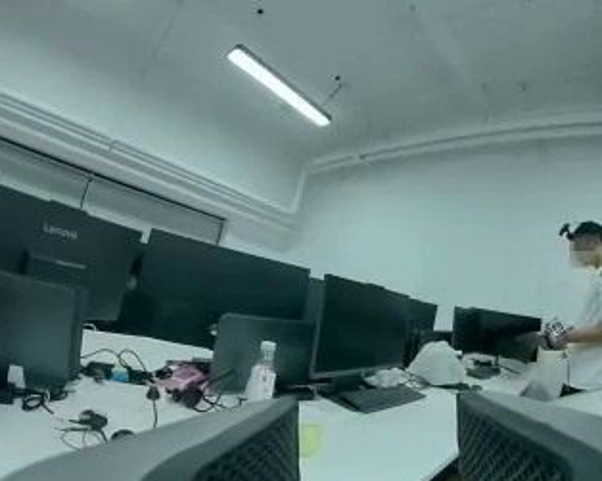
Query: What's the depth of the point at [445, 96] in this frame in feet?
Result: 8.9 feet, roughly.
Query: Between the point at [455, 173] and the point at [581, 299], what's the distance in feet?
Result: Somewhere around 5.8 feet.
Query: How much more remote from the camera is the point at [455, 173] than the point at [443, 411] in feet?
Result: Roughly 6.0 feet farther from the camera.
Query: The point at [581, 299] is how far from the camera in feet?
Result: 5.1 feet or so.
